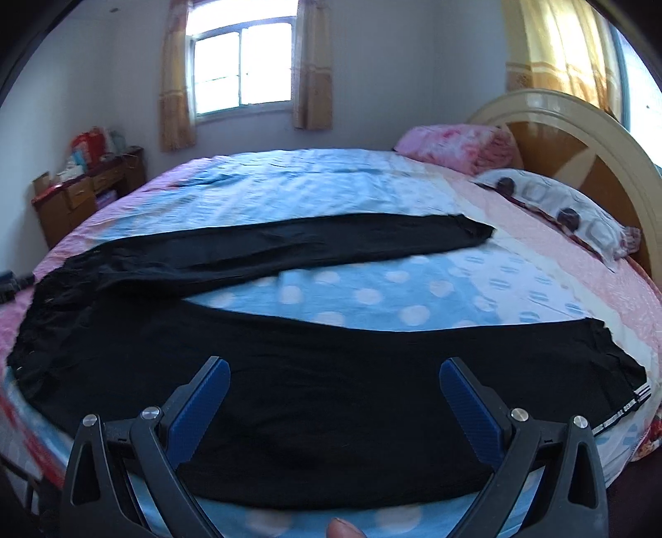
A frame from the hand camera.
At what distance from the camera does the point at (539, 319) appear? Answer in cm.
21.5 cm
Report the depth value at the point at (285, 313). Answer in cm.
26.5 cm
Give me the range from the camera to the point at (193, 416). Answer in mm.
71 mm
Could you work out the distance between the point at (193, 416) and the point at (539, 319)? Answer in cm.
31.7 cm
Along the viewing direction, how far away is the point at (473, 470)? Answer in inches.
4.7 in
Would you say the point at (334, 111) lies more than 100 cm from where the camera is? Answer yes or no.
yes
